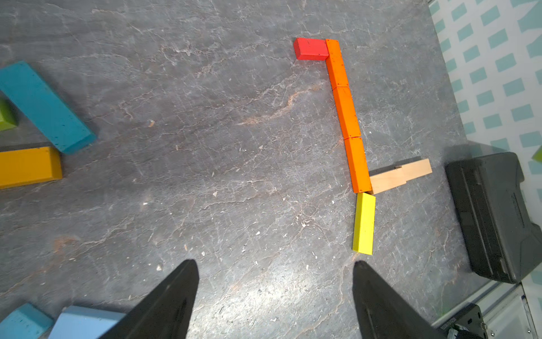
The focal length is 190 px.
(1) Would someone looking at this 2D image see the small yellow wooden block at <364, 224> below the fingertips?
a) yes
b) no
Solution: b)
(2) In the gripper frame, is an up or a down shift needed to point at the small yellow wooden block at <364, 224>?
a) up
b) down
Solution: b)
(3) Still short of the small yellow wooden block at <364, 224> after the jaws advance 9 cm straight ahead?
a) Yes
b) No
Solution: a)
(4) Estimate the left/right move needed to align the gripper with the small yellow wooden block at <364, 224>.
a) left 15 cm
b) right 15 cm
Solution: b)
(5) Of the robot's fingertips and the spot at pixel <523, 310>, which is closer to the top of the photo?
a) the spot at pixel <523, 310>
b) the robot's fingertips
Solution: b)
